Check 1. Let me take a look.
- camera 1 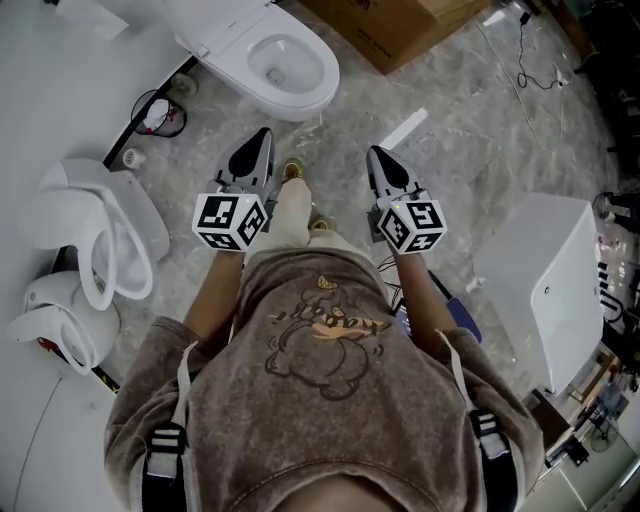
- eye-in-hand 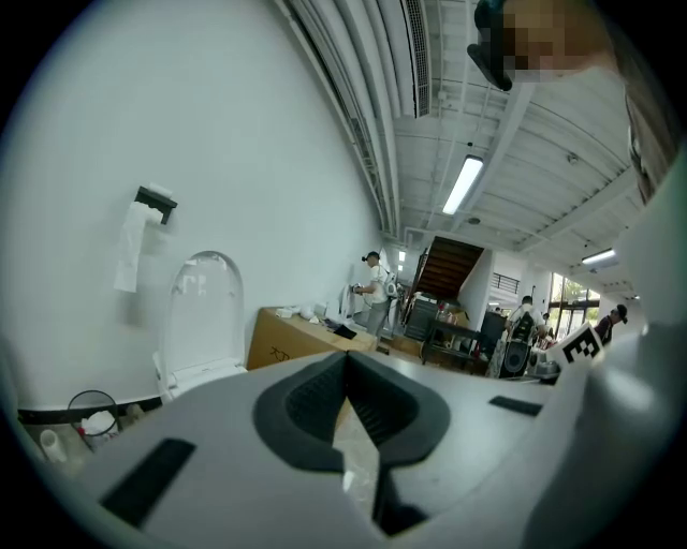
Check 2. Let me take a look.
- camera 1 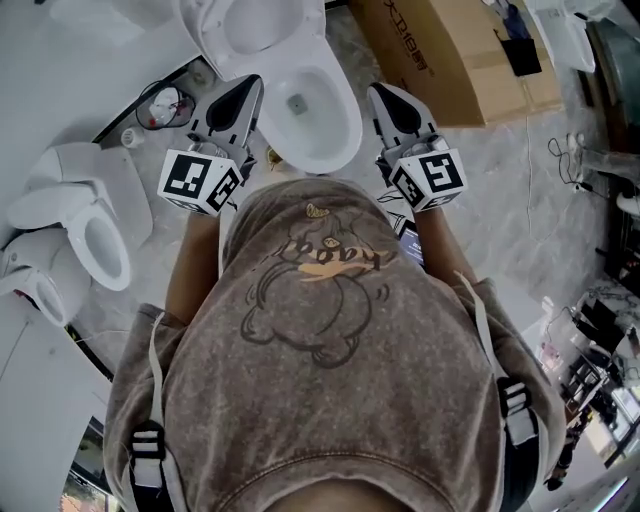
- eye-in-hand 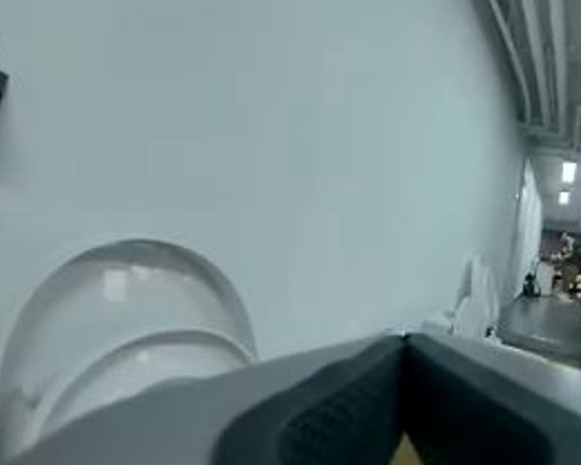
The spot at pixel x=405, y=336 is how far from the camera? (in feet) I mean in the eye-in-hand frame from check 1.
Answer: 10.3 feet
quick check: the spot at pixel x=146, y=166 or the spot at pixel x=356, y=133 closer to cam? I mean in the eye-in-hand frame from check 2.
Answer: The spot at pixel x=146, y=166
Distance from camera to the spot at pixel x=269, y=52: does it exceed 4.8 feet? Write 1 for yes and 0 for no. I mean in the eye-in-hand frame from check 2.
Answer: 0
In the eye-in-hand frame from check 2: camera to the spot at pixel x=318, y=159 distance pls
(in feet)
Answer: 2.8 feet
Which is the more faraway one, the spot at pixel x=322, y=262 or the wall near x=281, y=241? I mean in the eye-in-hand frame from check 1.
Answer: The spot at pixel x=322, y=262
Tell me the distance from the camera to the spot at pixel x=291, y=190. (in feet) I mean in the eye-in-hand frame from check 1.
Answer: 3.6 feet
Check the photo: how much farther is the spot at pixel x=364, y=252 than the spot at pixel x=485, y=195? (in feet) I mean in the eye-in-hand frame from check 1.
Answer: 4.2 feet
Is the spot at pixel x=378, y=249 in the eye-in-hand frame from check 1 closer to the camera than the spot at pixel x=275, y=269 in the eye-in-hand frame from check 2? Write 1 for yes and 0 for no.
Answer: 0
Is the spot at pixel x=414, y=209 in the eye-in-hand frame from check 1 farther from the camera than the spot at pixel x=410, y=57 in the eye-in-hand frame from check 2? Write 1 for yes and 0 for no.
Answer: 1
